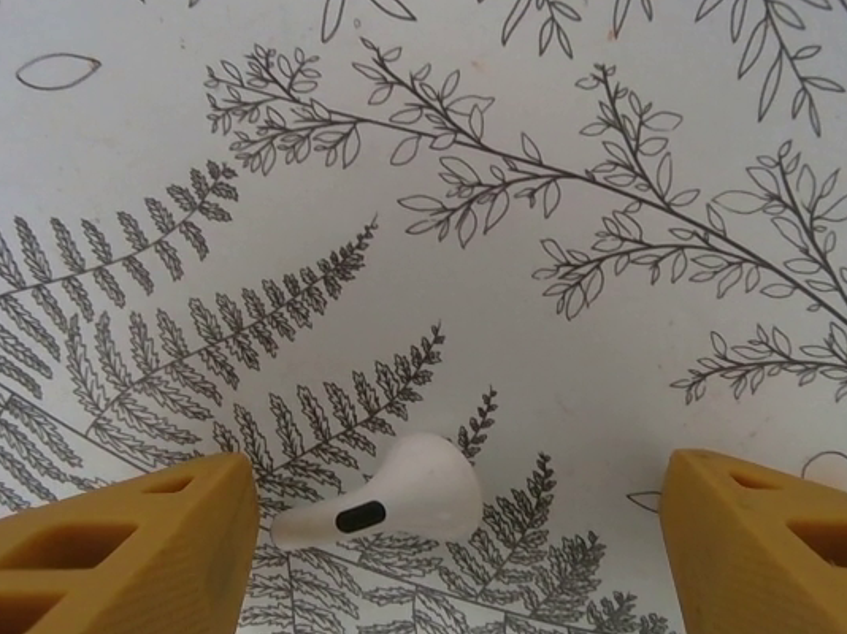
<question>How far is the loose earbud at pixel 384,501 laterally from where the fingertips are? Reply in plain English.</question>
<answer>The side offset from the fingertips to the loose earbud at pixel 384,501 works out to 1.0 centimeters left.</answer>
<question>What depth would a depth sensor at the camera report for the loose earbud at pixel 384,501? Reply in plain English.</question>
<answer>The depth of the loose earbud at pixel 384,501 is 8.3 centimeters.</answer>
